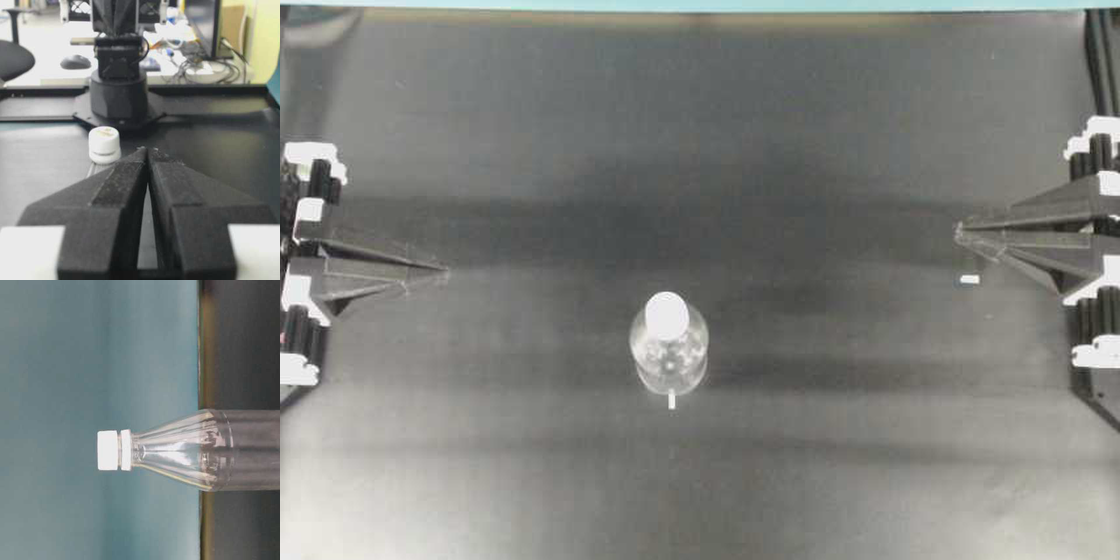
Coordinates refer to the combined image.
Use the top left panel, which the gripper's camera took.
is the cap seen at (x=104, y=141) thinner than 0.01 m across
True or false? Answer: False.
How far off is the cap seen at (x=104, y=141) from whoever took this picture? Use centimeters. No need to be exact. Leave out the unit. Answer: 38
